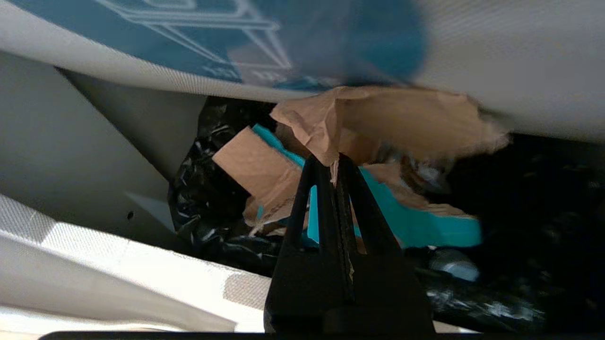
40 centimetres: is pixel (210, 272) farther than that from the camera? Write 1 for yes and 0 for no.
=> 0
